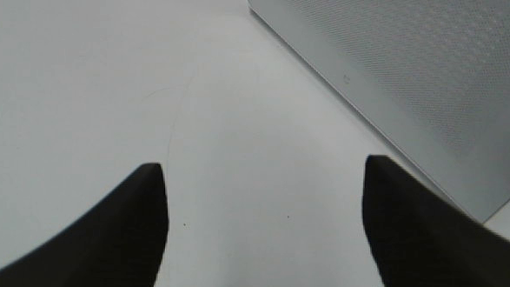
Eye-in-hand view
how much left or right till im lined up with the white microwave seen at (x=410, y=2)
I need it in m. right: 0.104
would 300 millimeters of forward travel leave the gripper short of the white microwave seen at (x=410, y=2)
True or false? false
